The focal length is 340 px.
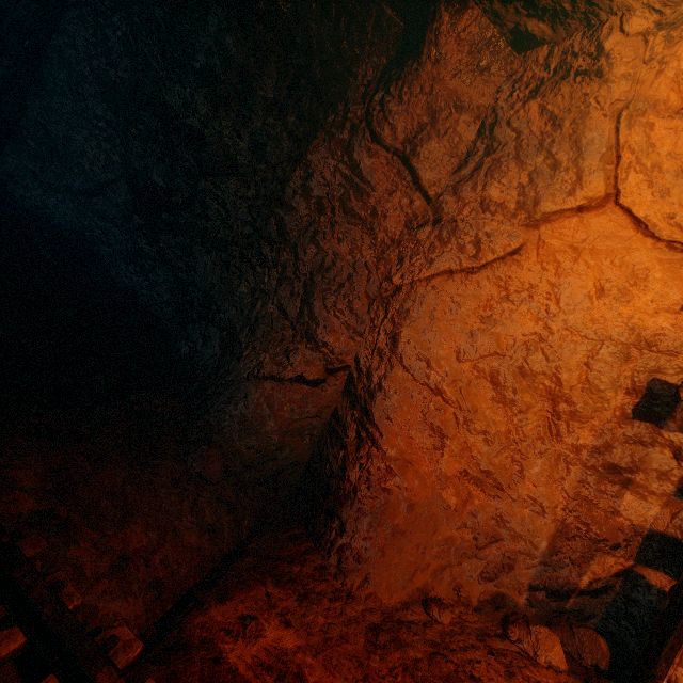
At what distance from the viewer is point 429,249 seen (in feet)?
9.71

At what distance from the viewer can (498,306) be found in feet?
9.26

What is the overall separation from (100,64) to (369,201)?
4.60m

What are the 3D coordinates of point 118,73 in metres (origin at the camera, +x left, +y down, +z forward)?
(2.96, -3.57, 4.54)

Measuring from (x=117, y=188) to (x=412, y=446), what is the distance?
5.37 m

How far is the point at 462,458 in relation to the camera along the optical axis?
9.46 feet

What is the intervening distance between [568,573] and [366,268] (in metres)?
3.13

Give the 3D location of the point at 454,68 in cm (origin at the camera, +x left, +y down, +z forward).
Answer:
(-92, -223, 280)

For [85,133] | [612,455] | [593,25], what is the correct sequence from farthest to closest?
1. [85,133]
2. [612,455]
3. [593,25]

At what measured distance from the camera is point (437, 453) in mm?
2881

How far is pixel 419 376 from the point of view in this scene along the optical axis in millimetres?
2912

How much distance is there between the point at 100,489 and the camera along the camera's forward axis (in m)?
2.38

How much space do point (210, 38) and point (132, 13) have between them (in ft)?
5.02

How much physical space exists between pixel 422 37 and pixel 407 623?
456cm

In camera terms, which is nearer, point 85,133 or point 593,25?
point 593,25

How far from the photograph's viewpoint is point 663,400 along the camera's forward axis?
8.51 ft

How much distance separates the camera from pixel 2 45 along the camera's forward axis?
4.11 meters

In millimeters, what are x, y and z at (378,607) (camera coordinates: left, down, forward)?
(-269, 1946, 2496)

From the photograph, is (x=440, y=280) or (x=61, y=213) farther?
(x=61, y=213)

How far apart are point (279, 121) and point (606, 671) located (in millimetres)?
5664

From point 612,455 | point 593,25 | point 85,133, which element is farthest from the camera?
point 85,133

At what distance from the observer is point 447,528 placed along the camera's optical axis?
285 centimetres
